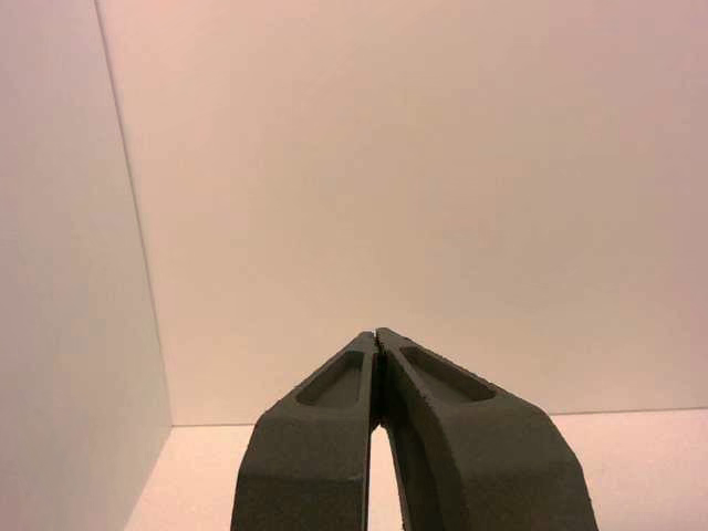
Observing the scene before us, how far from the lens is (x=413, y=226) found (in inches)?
21.67

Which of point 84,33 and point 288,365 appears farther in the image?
point 288,365

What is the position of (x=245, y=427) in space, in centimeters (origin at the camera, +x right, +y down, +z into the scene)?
(-15.3, 22.8, 66.6)

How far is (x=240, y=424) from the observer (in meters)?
0.662

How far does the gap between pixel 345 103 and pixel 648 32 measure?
12.07 inches

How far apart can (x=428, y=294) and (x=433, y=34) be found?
0.940ft

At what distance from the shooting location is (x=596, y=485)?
0.547m

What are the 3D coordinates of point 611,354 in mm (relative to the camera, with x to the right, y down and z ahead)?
(329, 114, 616)

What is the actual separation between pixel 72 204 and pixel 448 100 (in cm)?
39.6

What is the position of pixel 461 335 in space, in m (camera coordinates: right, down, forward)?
(0.135, 0.089, 0.606)

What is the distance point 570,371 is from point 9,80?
0.682 metres

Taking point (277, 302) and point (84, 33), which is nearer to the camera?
point (84, 33)

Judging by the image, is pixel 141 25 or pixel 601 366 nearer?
pixel 141 25

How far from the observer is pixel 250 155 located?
54.6 cm

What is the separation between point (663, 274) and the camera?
1.881 ft

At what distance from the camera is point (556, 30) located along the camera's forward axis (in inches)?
18.59

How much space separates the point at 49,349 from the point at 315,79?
14.73 inches

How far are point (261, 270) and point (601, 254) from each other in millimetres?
405

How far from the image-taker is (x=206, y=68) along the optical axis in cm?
51.7

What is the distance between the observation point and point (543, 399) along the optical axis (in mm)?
643

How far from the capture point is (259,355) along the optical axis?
62.7 centimetres
